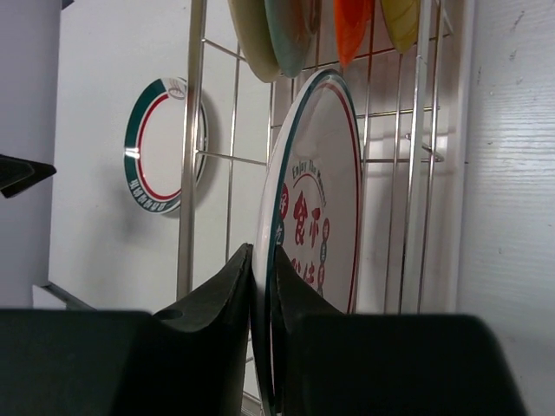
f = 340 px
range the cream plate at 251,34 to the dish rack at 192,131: 83 millimetres.
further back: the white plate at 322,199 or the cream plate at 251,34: The cream plate.
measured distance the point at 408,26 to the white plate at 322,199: 117 millimetres.
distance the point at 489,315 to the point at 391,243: 90 millimetres.
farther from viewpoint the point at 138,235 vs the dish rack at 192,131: The point at 138,235.
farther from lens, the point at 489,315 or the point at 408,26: The point at 489,315.
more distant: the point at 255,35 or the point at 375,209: The point at 375,209.
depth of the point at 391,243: 297 millimetres.
